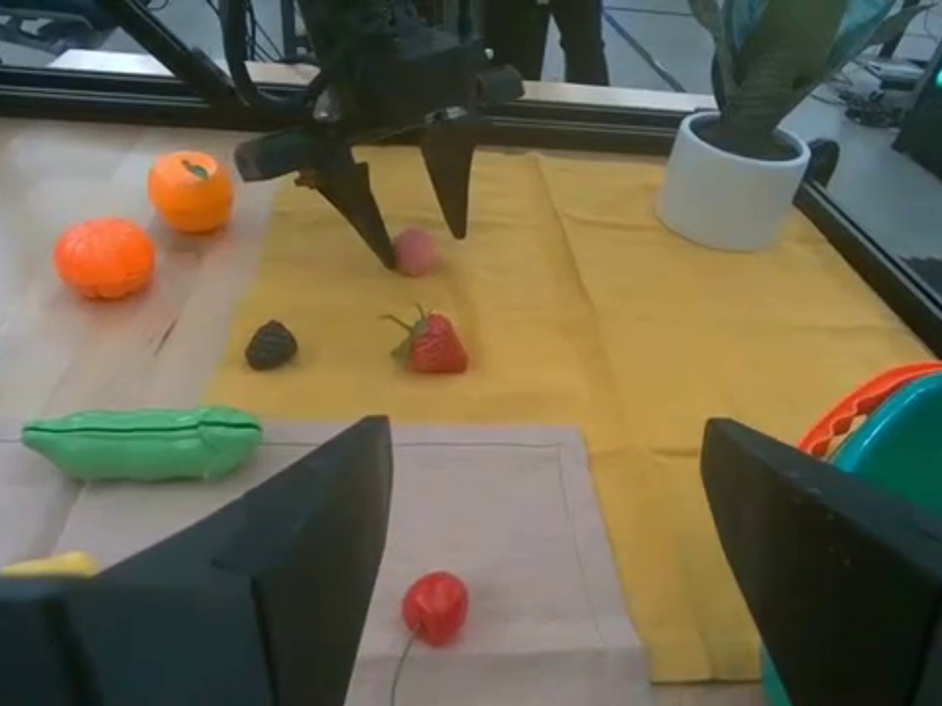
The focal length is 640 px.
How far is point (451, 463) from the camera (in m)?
0.31
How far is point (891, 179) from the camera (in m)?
2.78
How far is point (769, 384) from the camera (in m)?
0.38
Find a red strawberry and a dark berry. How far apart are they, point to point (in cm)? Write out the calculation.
Red strawberry: at (431, 351), depth ≈ 34.6 cm
Dark berry: at (270, 347), depth ≈ 34.2 cm
Gap across the image ≈ 8.6 cm
Depth gap = 34.6 - 34.2 = 0.4 cm
Total distance = √(gap across the image² + depth gap²) = √(8.6² + 0.4²) = 8.6 cm
